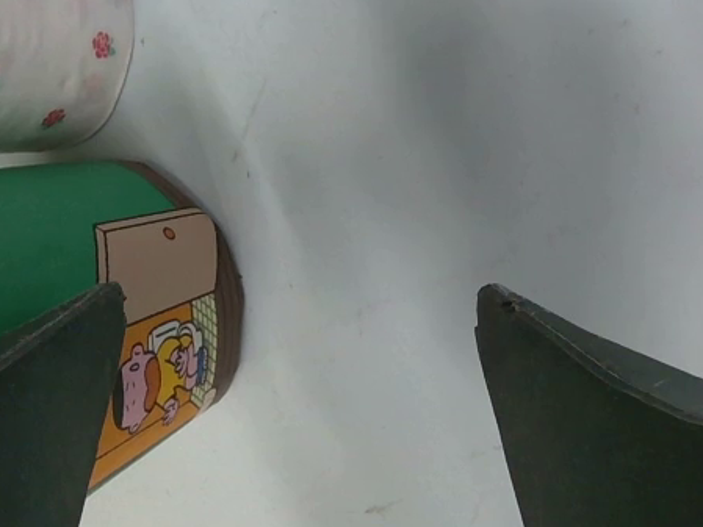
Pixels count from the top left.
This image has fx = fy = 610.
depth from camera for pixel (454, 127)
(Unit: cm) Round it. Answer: About 18 centimeters from the camera.
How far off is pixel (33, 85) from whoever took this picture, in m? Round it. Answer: Pixel (33, 85) sits about 0.19 meters away.
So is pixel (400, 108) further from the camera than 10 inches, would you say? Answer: no
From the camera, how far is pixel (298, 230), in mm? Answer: I'd say 208 millimeters.
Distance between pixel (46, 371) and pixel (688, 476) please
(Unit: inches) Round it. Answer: I'd say 4 inches.
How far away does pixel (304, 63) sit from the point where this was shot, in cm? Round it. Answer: I'd say 19 centimeters.
